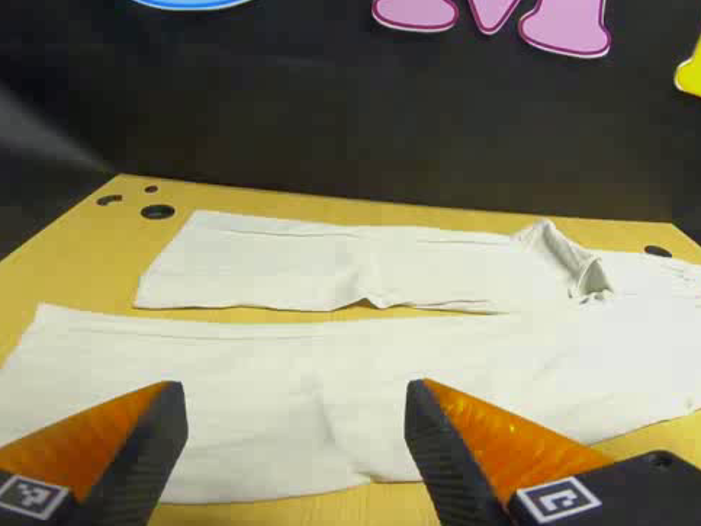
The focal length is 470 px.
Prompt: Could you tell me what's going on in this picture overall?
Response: A white piece of fabric, shaped a bit like a pair of trousers, is spread out on a yellowish wooden surface. Behind it is a dark backdrop with colourful letter shapes along the top. Two orange and black gripper fingers with square printed markers reach in from the bottom.

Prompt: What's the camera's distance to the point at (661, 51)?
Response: 49.6 centimetres.

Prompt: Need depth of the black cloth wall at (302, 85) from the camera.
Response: 54.2 centimetres.

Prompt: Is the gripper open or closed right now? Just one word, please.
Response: Open

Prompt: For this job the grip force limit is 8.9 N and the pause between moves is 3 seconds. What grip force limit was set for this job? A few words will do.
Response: 8.9 N

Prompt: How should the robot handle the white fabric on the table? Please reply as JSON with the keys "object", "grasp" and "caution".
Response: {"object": "white fabric", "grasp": "pinch a raised fold or an edge gently", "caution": "lift slowly so it does not bunch up or snag"}

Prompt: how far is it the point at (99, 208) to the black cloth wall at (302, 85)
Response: 32.6 centimetres.

